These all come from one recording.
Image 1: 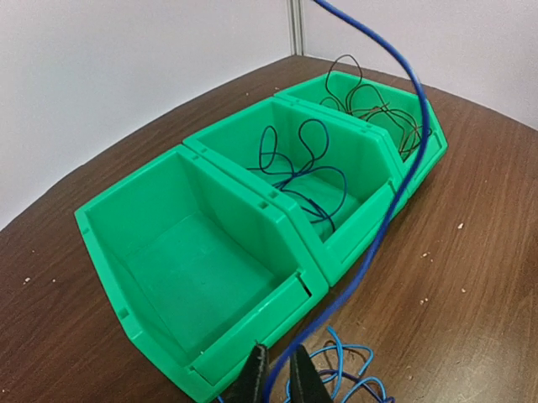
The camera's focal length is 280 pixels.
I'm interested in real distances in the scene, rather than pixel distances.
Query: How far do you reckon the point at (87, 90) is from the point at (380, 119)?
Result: 47.0 centimeters
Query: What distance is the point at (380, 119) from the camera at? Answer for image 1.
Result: 33.2 centimeters
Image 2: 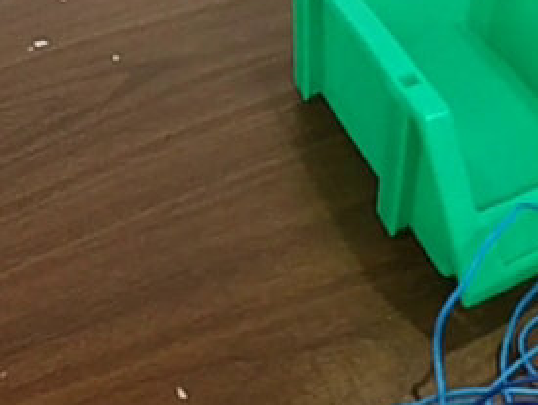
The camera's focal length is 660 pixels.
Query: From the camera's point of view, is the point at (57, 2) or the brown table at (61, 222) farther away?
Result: The point at (57, 2)
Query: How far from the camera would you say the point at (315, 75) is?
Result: 30.3 centimeters
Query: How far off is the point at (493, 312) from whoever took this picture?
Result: 23.6 centimeters
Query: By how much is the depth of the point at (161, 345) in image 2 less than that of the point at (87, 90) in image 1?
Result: 14.6 centimeters
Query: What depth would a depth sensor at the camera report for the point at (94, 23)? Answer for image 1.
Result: 33.5 centimeters
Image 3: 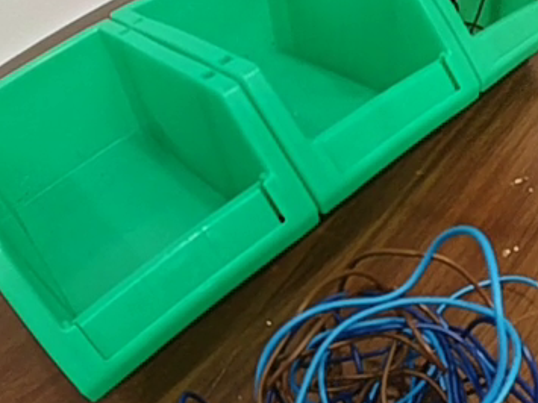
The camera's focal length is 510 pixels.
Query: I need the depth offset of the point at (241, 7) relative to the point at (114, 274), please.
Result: 8.8 centimeters
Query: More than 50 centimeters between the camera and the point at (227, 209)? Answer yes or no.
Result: No
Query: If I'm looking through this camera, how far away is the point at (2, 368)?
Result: 22.1 centimeters
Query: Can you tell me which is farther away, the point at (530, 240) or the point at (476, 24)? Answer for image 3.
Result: The point at (476, 24)
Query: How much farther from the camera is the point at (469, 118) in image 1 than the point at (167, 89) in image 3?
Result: 15.9 centimeters
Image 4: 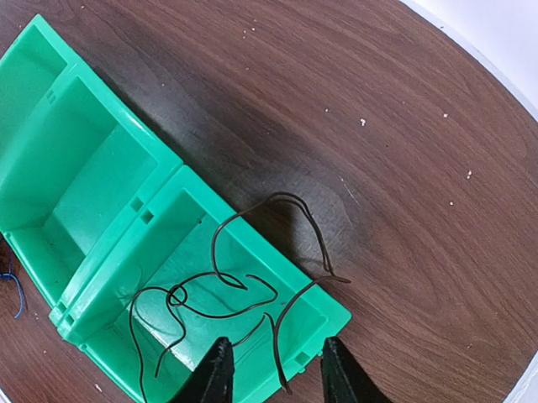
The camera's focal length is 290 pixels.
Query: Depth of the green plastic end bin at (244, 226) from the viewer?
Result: 14.0 centimeters
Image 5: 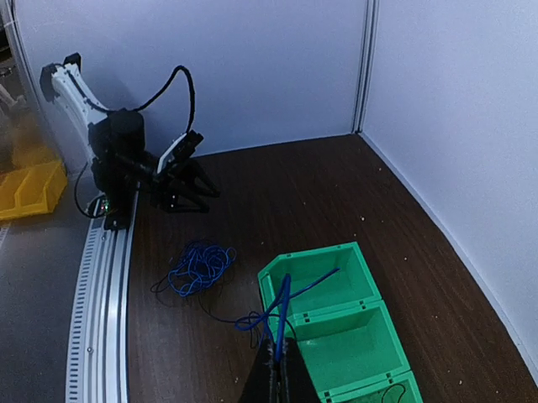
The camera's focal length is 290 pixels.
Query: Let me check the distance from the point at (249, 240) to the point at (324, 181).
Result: 26.6 centimeters
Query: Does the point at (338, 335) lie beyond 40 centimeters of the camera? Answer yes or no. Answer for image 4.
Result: No
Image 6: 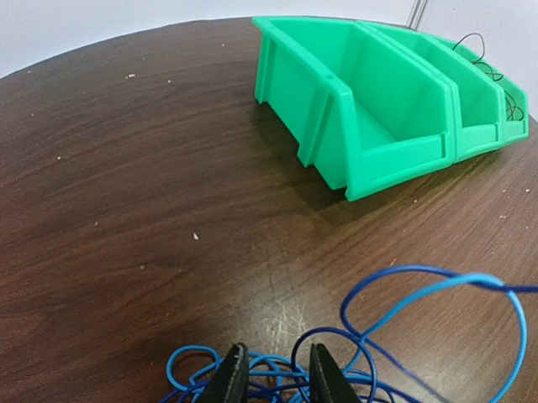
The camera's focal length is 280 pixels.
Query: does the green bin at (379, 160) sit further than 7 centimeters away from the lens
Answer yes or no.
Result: Yes
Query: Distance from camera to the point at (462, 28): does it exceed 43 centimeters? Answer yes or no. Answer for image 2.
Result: No
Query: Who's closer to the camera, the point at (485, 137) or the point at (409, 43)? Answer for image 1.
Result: The point at (485, 137)
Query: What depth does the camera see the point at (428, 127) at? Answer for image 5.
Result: 62.3 centimeters
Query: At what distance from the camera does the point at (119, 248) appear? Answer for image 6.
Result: 15.8 centimeters
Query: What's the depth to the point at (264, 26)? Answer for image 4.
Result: 24.0 centimeters
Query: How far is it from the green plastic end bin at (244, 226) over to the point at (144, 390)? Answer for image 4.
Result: 15.9 centimeters
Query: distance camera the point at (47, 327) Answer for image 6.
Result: 11.9 centimeters
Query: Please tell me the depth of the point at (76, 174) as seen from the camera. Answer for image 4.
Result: 22.1 centimeters
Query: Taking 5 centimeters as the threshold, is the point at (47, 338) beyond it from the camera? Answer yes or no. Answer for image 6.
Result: Yes
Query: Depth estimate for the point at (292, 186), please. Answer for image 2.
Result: 28.4 centimeters
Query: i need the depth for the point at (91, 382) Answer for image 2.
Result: 23.1 centimeters
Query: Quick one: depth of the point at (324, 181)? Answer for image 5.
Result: 73.3 centimeters
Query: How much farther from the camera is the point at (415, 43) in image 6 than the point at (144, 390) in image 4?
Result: 12.8 centimeters
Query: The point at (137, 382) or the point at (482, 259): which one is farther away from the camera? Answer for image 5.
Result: The point at (482, 259)
